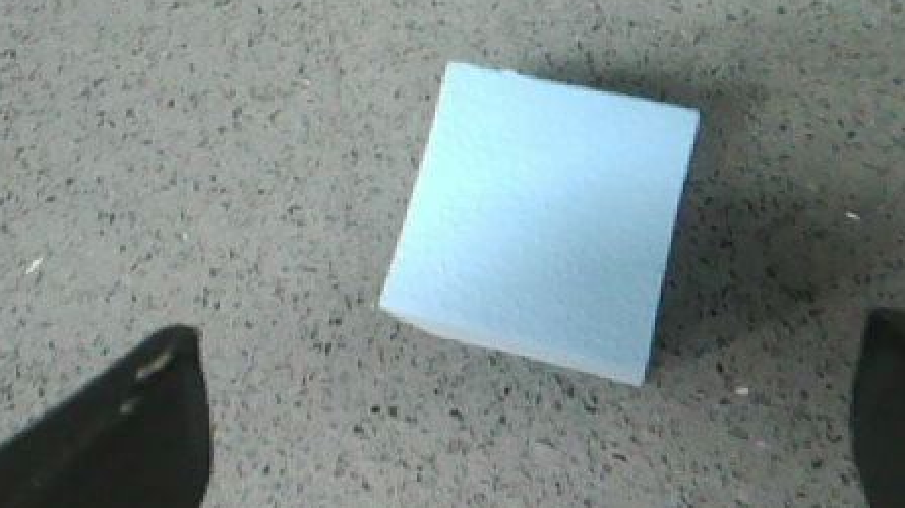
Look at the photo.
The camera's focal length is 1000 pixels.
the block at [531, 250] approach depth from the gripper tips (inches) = 3.9
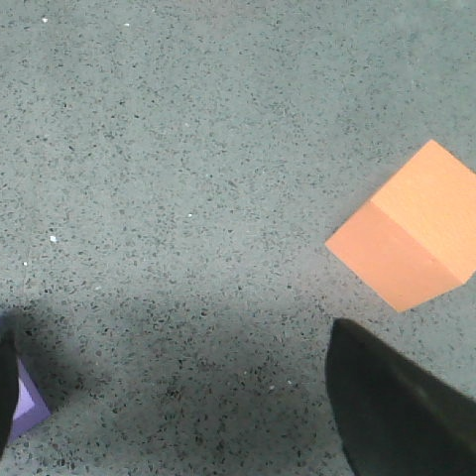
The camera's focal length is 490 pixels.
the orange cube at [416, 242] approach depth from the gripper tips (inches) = 5.2
